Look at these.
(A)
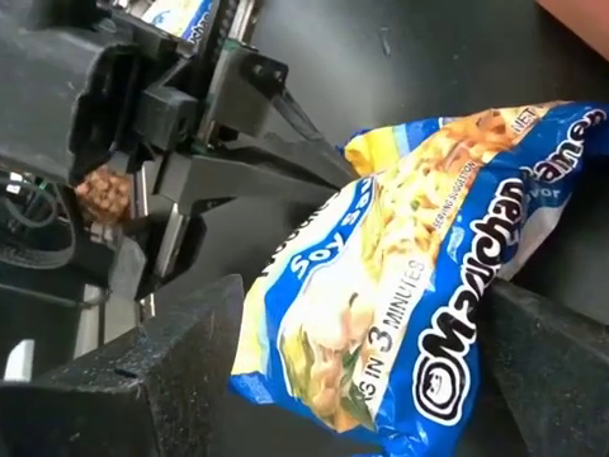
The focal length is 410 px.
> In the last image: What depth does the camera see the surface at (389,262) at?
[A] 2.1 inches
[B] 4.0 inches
[B] 4.0 inches
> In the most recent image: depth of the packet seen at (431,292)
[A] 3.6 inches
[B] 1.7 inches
[A] 3.6 inches
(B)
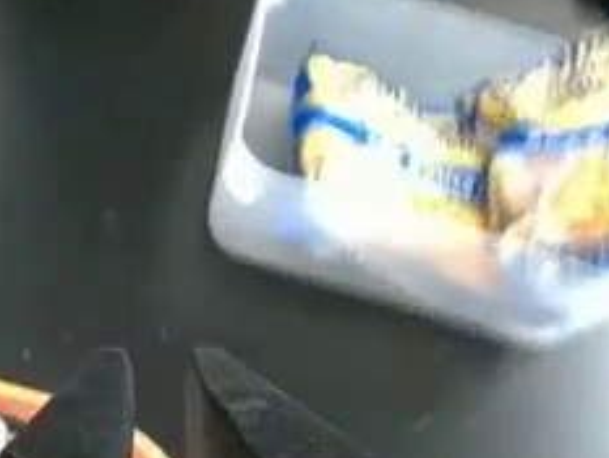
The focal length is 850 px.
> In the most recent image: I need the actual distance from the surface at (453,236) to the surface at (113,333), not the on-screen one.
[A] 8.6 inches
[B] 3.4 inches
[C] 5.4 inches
[C] 5.4 inches
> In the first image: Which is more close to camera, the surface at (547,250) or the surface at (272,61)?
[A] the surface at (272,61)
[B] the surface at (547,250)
[B] the surface at (547,250)
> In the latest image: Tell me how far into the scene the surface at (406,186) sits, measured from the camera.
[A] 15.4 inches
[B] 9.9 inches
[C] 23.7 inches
[A] 15.4 inches
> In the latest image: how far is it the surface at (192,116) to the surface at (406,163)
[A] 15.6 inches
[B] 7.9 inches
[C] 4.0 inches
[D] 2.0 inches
[C] 4.0 inches
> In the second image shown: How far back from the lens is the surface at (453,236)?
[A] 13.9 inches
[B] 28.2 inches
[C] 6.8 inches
[A] 13.9 inches
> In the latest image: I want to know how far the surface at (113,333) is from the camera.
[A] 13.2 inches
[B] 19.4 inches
[A] 13.2 inches
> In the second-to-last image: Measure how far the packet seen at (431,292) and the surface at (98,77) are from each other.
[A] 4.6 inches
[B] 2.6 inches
[A] 4.6 inches
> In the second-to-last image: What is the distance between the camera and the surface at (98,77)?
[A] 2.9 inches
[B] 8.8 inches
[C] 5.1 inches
[C] 5.1 inches
